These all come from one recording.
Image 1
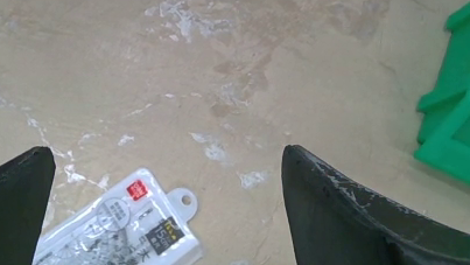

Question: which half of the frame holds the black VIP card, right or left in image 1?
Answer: left

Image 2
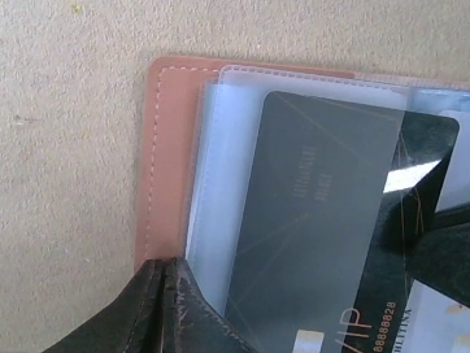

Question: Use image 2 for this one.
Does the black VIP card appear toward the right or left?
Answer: right

